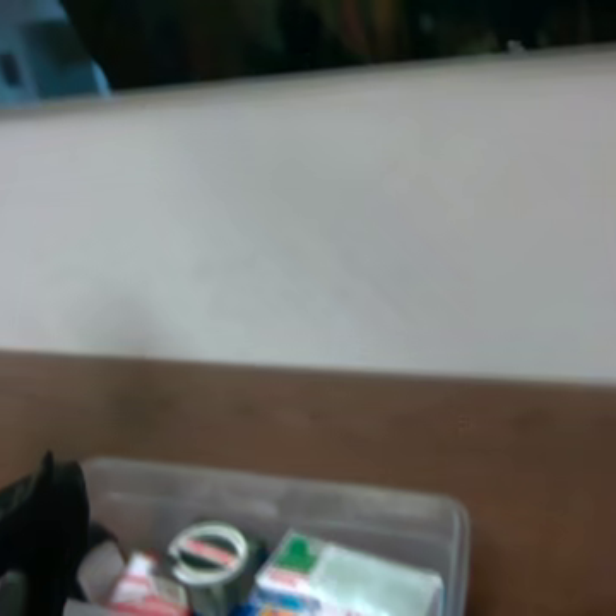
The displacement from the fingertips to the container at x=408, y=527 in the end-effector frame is 34 millimetres right, 247 millimetres down and 231 millimetres forward.
